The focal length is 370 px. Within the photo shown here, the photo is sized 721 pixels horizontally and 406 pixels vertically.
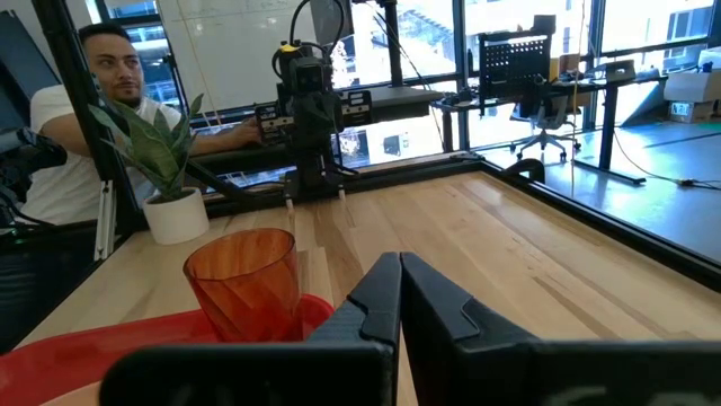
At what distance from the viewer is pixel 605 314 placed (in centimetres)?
34.8

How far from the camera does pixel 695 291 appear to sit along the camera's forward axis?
36.3cm

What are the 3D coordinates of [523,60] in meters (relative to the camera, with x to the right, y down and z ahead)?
(1.014, -0.942, 2.384)

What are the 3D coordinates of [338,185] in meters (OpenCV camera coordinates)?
(-0.059, -0.039, 0.748)

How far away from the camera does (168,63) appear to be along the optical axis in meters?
2.913

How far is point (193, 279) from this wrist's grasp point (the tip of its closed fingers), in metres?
0.220

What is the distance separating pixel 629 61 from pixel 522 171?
2.542 metres

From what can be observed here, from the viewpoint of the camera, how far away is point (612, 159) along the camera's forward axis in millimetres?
3413

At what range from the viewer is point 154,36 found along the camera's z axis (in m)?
2.965

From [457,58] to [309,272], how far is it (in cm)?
352.8

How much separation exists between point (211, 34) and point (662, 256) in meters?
3.116

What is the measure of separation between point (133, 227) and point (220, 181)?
187 millimetres

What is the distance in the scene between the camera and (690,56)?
386.4 cm

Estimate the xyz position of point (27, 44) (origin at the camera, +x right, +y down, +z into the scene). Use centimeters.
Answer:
(-220.5, -103.7, 236.4)

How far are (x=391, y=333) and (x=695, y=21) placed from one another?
17.566 feet

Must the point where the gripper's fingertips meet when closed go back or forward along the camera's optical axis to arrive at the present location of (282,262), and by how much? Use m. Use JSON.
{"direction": "forward", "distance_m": 0.173}

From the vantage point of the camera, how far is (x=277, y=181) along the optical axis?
896mm

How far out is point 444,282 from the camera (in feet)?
0.274

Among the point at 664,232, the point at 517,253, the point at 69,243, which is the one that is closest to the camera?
the point at 517,253

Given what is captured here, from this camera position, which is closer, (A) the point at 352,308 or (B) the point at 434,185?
(A) the point at 352,308

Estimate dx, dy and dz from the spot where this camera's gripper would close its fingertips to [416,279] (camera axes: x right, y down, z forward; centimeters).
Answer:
(0.1, -0.1, -2.3)

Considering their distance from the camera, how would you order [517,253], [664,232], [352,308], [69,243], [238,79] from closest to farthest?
1. [352,308]
2. [517,253]
3. [69,243]
4. [664,232]
5. [238,79]

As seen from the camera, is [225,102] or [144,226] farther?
[225,102]

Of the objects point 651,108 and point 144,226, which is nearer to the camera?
point 144,226

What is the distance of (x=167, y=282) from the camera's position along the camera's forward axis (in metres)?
0.513

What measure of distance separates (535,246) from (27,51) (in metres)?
3.214

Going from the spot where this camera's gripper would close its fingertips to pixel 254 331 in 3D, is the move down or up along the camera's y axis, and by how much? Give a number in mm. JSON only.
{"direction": "down", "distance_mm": 79}
